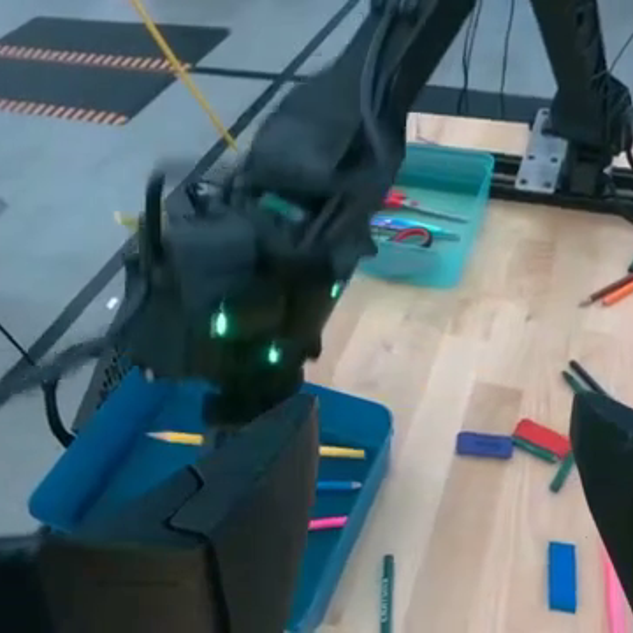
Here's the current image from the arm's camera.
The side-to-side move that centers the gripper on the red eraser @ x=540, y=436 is 0.120 m to the right.
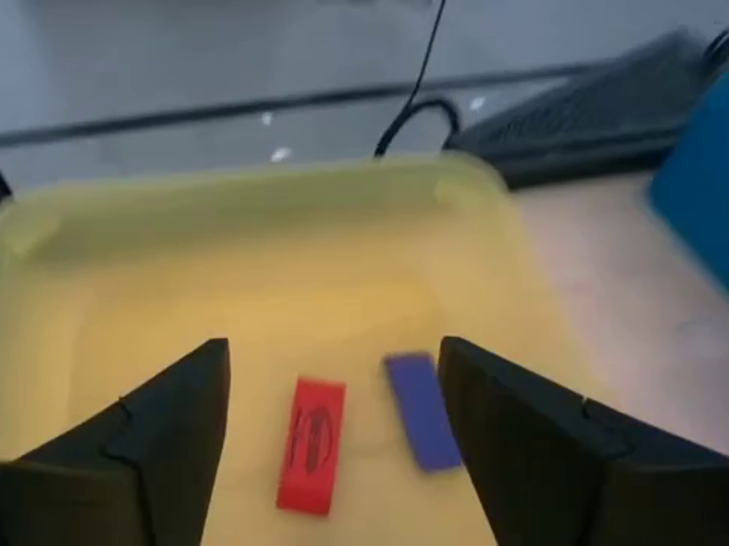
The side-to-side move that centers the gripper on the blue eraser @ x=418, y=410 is 0.042 m to the right.
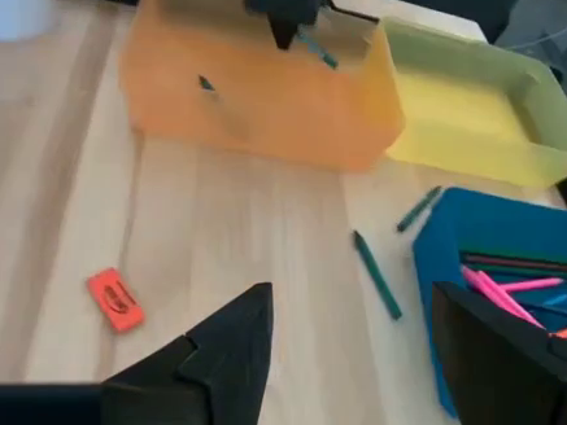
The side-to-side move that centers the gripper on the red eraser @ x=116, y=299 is 0.142 m to the left.
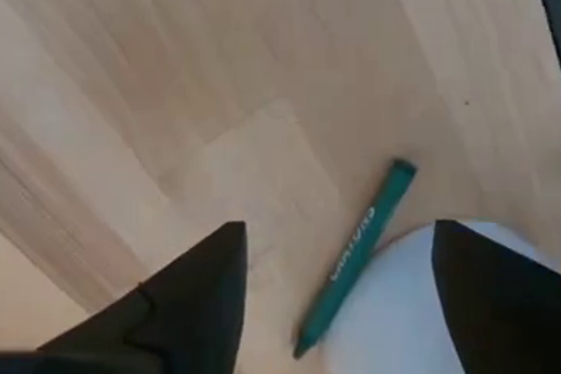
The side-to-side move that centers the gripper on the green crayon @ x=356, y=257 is 0.012 m to the right.
